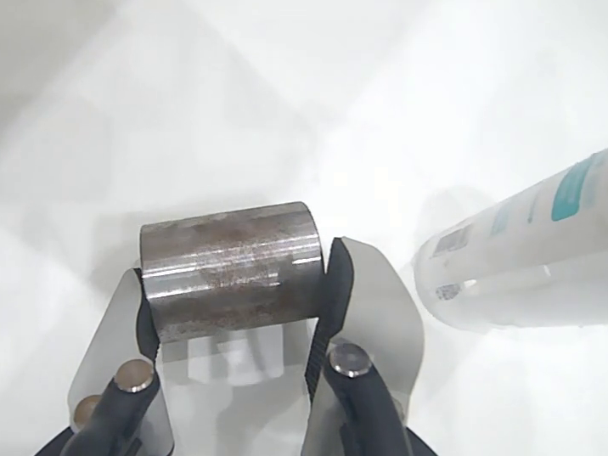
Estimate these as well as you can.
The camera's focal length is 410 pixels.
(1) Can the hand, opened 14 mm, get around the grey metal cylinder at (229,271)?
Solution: no
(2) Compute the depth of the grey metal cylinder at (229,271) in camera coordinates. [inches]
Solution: Its depth is about 4.3 in.
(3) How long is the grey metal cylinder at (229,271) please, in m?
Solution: About 0.048 m.
